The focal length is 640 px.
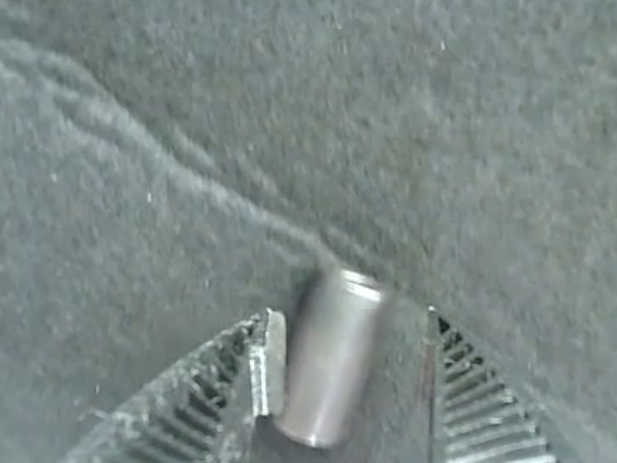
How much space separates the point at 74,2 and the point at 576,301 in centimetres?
13.4

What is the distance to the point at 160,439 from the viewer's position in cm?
9.5

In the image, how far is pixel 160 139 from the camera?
0.150 m

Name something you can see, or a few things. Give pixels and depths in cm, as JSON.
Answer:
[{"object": "sleeve", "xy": [329, 356], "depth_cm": 13.9}]

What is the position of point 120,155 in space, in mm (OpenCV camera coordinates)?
(-44, -18, 151)

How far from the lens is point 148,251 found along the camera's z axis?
153 mm

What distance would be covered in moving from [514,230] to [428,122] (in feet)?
0.104

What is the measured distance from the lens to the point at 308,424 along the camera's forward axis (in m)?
0.138

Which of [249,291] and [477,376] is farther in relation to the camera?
[249,291]

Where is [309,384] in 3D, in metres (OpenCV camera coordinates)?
(0.000, 0.033, 0.140)

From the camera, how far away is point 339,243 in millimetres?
150

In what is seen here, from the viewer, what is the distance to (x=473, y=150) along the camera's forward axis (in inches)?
5.73

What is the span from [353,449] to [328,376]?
2.8 cm

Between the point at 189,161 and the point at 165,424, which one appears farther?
the point at 189,161

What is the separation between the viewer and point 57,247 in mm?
155

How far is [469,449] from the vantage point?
3.64 inches
